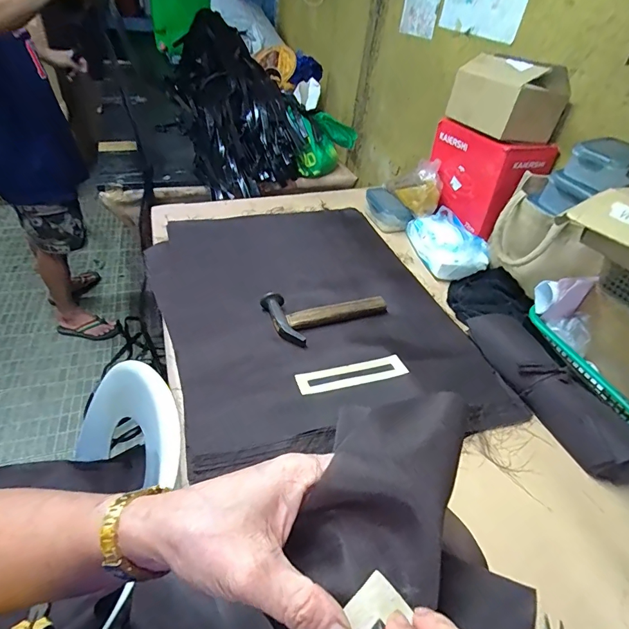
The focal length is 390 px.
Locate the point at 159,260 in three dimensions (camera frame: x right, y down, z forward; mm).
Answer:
(-319, -112, 814)

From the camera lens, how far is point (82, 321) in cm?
172.0

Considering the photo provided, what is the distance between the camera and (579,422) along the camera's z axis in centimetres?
51.0

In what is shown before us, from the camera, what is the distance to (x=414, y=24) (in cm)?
118.3

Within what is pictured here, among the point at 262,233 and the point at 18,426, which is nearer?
the point at 262,233

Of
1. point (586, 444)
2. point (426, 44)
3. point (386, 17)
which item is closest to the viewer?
point (586, 444)

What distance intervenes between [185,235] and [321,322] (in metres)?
0.409

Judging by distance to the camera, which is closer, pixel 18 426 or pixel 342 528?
pixel 342 528

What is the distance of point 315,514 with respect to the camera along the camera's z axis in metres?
0.210

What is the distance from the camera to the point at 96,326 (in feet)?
5.671

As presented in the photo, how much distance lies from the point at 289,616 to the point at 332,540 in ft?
0.131

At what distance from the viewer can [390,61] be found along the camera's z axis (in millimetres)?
1339

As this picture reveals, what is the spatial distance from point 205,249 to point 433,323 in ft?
1.640

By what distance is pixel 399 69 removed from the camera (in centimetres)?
130.0

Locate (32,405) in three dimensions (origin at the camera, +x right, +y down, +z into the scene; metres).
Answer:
(-1.060, 0.342, 1.482)

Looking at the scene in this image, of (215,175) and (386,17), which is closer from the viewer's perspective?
(215,175)

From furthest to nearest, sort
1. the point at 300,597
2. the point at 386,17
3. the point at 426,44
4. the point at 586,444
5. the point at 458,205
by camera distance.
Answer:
the point at 386,17 → the point at 426,44 → the point at 458,205 → the point at 586,444 → the point at 300,597

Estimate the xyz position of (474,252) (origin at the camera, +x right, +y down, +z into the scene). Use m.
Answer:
(0.318, -0.123, 0.784)

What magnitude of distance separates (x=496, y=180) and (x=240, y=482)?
2.635 ft

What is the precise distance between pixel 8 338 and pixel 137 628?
5.932 ft

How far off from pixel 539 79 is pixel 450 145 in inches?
8.29

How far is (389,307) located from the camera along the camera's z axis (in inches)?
28.40

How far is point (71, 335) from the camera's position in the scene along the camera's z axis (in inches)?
67.38
